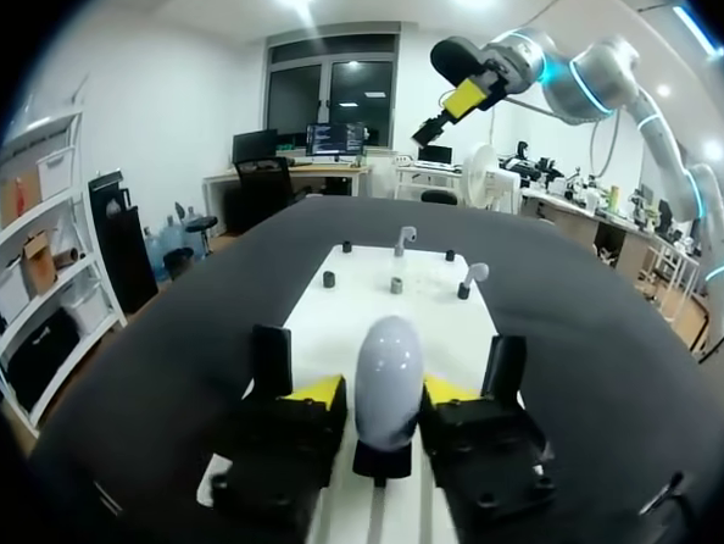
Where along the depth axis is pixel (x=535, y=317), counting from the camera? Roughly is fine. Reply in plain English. Roughly 19 centimetres from the viewpoint.
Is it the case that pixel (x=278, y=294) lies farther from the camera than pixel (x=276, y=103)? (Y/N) N
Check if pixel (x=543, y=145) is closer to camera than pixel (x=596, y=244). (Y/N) N
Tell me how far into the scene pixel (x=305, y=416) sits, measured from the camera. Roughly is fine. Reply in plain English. Maybe 7 centimetres.
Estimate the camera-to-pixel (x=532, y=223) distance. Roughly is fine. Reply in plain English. I'd say 53 centimetres.
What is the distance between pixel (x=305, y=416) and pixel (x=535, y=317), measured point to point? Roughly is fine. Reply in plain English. ~22 centimetres
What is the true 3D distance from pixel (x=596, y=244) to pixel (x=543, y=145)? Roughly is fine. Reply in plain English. My estimate is 153 centimetres.
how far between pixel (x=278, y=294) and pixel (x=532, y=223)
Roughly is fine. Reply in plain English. I'd say 60 centimetres.
